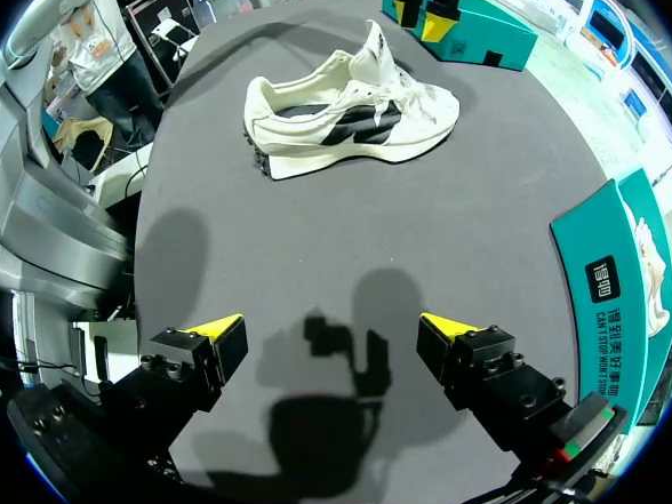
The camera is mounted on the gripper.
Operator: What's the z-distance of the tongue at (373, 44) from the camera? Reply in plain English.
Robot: Looks like 17.9 cm.
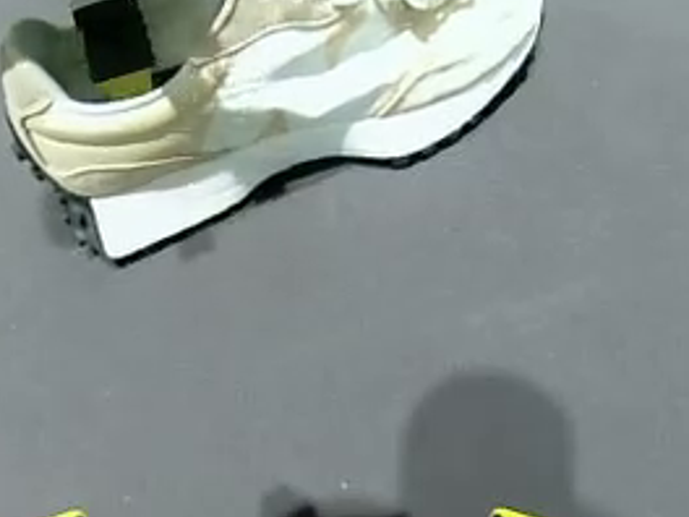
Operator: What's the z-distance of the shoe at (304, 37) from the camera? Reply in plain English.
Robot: Looks like 20.8 cm.
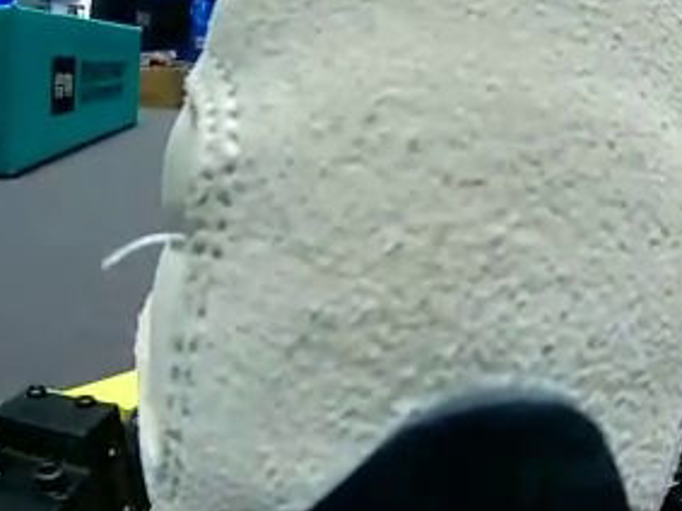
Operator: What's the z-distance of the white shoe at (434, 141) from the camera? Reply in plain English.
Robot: Looks like 4.6 cm.
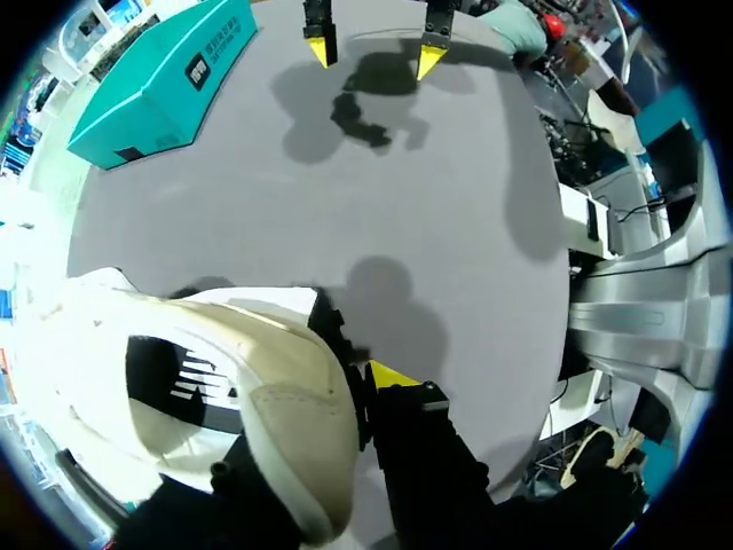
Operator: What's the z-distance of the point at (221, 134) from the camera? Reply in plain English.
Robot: Looks like 27.7 cm.
